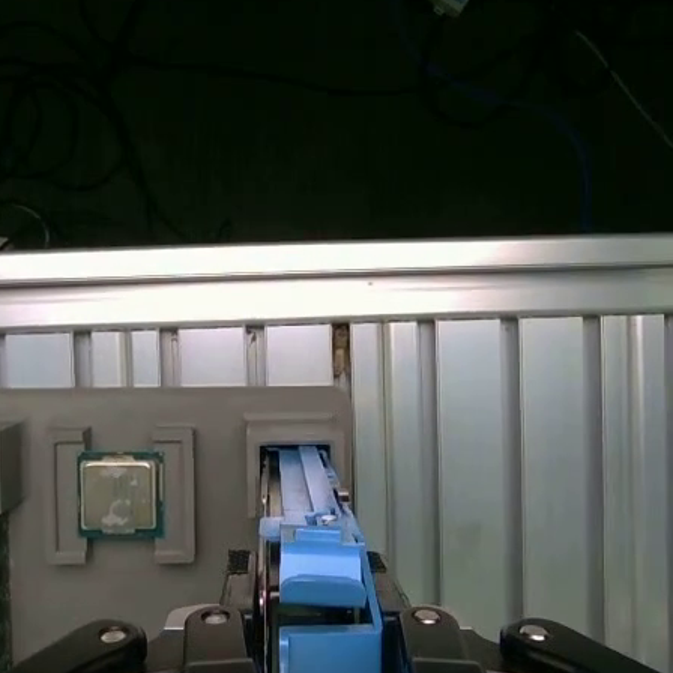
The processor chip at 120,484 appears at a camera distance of 25.4 cm.
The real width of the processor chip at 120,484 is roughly 3.5 cm.
